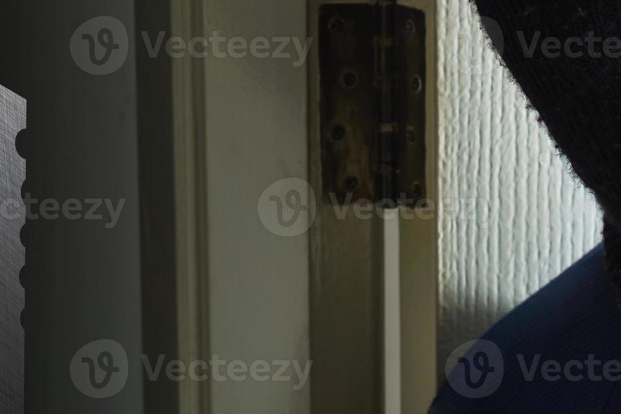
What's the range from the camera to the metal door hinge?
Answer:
654 mm.
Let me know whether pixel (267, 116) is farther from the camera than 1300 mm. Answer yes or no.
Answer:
No.
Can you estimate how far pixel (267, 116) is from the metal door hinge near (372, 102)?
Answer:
56 mm.
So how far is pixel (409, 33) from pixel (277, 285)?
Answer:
140 mm.
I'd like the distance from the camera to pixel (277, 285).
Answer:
640 mm.
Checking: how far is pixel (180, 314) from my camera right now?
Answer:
598 mm.
